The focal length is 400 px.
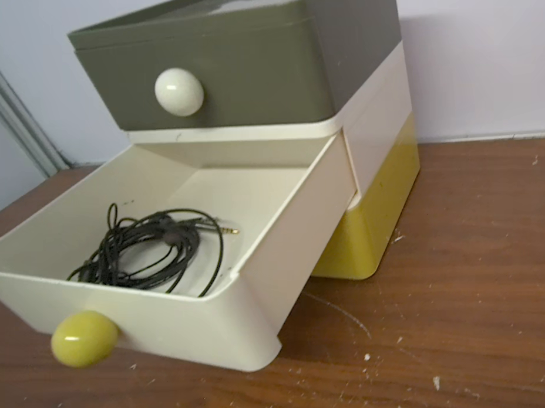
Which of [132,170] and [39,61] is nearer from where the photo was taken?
[132,170]

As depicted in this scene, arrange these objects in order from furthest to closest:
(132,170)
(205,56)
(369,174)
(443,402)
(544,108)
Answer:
(544,108) > (132,170) > (369,174) > (205,56) > (443,402)

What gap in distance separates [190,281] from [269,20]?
18.0 cm

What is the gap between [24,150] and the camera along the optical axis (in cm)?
87.2

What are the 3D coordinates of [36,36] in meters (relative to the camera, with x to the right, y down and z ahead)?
(-0.333, -0.232, 0.755)

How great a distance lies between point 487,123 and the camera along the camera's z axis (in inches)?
19.25

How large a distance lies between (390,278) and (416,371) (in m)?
0.098

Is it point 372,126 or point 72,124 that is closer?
point 372,126

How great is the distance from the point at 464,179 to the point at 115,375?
1.304ft

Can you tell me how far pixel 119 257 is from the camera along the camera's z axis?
0.368 m

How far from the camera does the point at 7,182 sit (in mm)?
850

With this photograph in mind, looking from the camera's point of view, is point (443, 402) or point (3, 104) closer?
point (443, 402)

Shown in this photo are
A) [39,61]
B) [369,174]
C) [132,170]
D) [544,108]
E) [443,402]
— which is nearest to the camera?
[443,402]

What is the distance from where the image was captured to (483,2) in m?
0.424

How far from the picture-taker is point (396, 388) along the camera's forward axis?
0.266 m

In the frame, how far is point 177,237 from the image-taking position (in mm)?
358

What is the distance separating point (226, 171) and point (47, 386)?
235 mm

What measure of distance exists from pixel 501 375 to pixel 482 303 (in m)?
0.064

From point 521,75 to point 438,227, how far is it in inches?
9.10

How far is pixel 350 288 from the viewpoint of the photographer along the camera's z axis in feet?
1.185

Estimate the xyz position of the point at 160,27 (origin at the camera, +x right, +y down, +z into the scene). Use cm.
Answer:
(-6.8, -10.9, 30.8)

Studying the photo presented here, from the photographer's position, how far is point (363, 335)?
12.37 inches

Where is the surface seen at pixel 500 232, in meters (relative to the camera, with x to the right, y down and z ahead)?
(0.221, 0.025, 0.343)
